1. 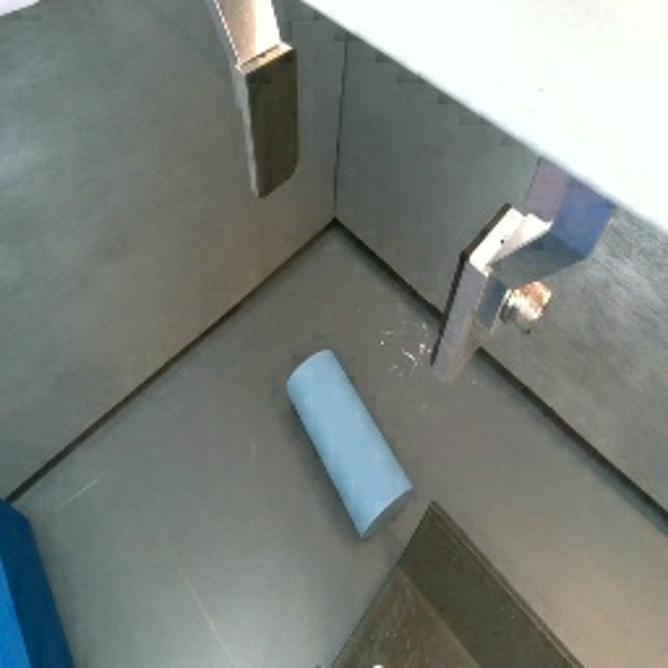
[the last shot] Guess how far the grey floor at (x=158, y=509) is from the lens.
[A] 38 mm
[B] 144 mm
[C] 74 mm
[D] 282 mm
[D]

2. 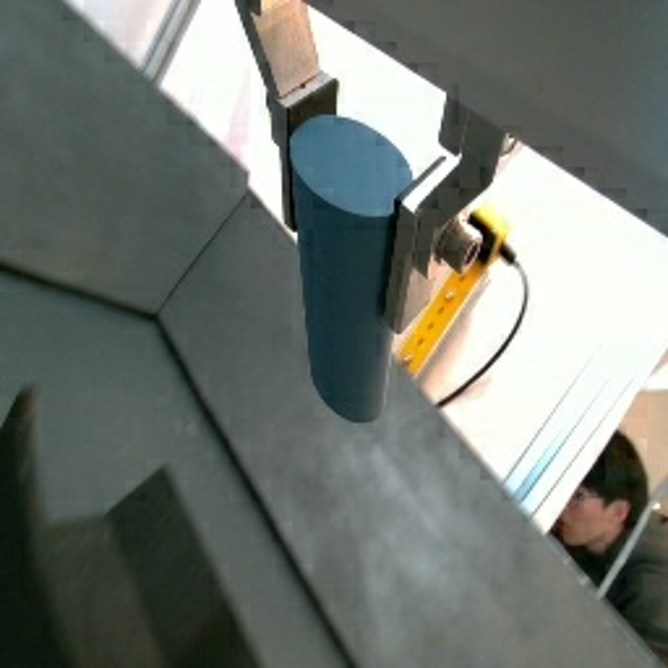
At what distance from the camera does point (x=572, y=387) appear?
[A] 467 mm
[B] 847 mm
[A]

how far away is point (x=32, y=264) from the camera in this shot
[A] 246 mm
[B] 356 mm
[B]

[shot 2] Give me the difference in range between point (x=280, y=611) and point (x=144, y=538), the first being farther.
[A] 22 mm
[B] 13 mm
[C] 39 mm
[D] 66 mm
[D]

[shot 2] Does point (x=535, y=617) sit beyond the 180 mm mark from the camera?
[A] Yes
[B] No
[A]

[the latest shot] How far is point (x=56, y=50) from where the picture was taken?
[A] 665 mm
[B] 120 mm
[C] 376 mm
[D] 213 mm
[C]

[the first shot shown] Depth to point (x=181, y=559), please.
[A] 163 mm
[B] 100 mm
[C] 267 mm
[C]

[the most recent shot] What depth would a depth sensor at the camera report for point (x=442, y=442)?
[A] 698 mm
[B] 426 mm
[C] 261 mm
[B]

